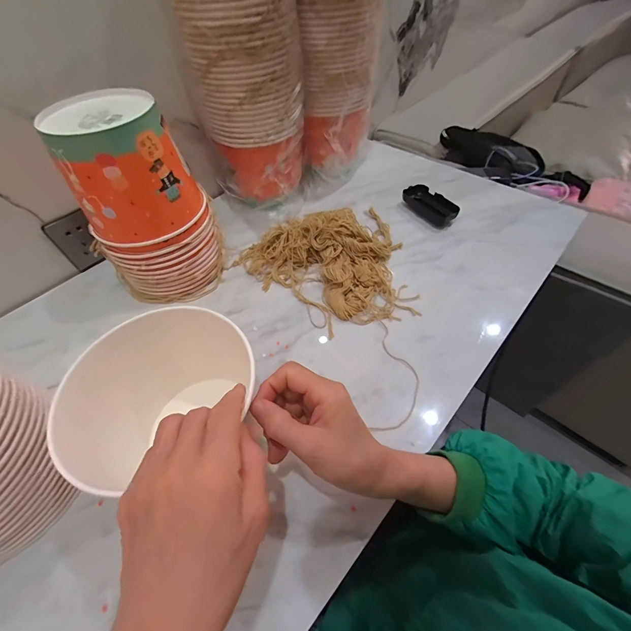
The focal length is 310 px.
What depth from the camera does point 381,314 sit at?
0.455 metres

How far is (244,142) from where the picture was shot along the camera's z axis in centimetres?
51.6

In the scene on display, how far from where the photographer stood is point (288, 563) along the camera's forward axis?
0.296 m

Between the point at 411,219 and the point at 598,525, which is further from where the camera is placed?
the point at 411,219

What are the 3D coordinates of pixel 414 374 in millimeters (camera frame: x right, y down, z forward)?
(125, 75, 398)

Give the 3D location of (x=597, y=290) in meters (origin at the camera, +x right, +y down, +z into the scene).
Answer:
(0.496, -0.044, 0.552)

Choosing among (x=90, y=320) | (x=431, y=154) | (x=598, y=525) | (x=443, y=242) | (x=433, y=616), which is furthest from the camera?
(x=431, y=154)

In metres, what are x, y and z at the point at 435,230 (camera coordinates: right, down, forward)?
(0.216, -0.153, 0.565)

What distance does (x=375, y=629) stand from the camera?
0.339 metres

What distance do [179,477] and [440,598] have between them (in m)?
0.295

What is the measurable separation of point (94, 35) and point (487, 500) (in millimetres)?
759

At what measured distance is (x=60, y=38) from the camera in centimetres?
42.5

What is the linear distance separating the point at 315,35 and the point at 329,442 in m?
0.579

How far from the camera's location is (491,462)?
29.5 centimetres

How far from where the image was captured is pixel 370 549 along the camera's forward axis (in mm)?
437

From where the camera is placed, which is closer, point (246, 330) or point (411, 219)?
point (246, 330)

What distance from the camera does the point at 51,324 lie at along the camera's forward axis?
46.9 cm

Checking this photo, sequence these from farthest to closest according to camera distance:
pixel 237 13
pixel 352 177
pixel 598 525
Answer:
pixel 352 177 → pixel 237 13 → pixel 598 525

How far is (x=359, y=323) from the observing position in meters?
0.450

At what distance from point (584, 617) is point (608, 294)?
1.730 feet

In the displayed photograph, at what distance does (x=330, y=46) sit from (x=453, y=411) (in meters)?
0.564

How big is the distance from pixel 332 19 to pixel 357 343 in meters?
0.485

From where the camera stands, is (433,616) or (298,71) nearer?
(433,616)
